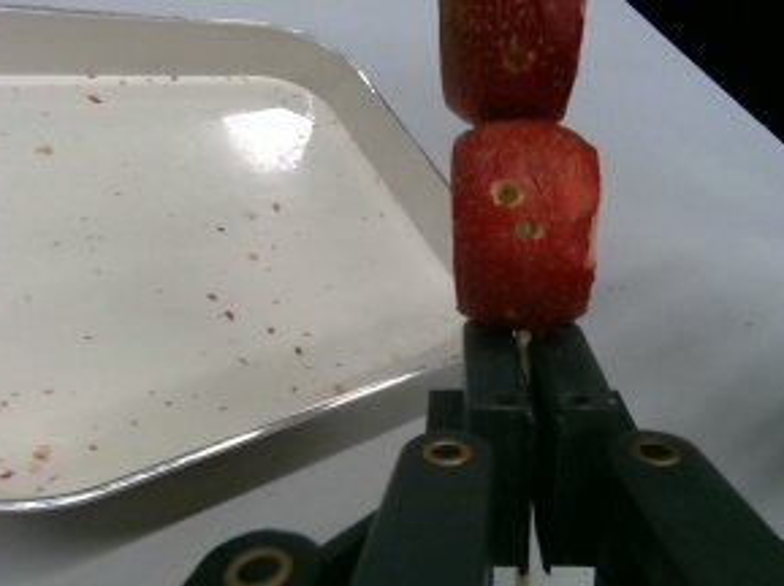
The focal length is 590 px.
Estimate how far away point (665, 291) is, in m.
0.24
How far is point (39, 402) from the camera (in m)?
0.12
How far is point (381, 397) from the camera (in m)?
0.16
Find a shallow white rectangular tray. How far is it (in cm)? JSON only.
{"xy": [166, 278], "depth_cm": 15.2}
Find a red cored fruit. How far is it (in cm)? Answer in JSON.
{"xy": [524, 166], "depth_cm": 8.1}
